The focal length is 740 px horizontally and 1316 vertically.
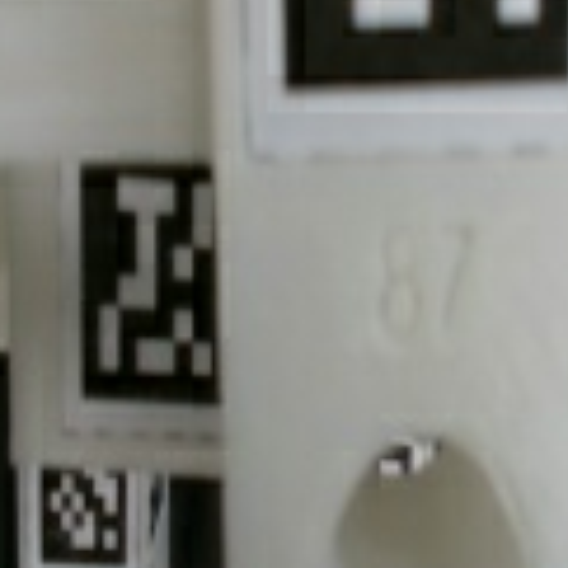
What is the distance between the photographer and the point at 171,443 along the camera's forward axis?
0.346 feet

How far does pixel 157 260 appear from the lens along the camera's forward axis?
0.102 m

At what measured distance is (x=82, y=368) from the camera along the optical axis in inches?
4.14

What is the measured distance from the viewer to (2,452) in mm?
212

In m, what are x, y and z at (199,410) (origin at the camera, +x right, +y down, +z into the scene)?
(-0.012, 0.010, 0.104)

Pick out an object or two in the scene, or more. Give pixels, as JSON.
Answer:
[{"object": "broad white bar", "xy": [406, 302]}]

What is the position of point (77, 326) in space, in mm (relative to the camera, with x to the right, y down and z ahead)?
(-28, 3, 104)

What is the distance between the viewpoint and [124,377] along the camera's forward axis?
0.105 m

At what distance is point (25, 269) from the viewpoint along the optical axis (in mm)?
105

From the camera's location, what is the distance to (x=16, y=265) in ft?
0.344

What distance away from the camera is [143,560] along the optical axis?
18.1cm
